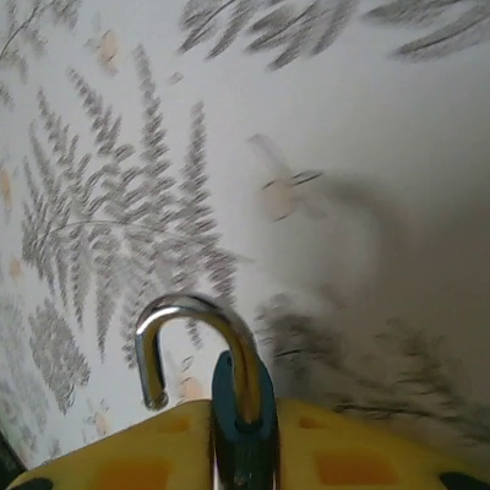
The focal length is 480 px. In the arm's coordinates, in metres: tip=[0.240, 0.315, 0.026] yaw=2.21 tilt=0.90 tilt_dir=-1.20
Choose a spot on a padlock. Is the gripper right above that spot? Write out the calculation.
Padlock: at (243, 430)
Going straight down, the gripper lands at: (291, 397)
Offset right in the picture: about 0.007 m (measured parallel to the ground, though from here the point appears left of the landing spot)
Offset up in the picture: about 0.005 m (measured parallel to the ground, though from here the point appears below the landing spot)
Picture right, in the arm's axes = (cos(yaw), sin(yaw)) = (cos(2.21), sin(2.21)) = (-0.597, 0.803)
Picture up, in the arm's axes = (-sin(yaw), cos(yaw)) = (-0.803, -0.597)
Move = offset right * picture right + offset up * picture up = 0.007 * (-0.597, 0.803) + 0.005 * (-0.803, -0.597) = (-0.008, 0.003) m
Goal = tip + move = (0.240, 0.315) + (-0.008, 0.003) = (0.232, 0.318) m
Distance to move = sqrt((-0.008)^2 + 0.003^2) = 0.009 m
Lined up (within 0.02 m)? 0.009 < 0.02, so yes
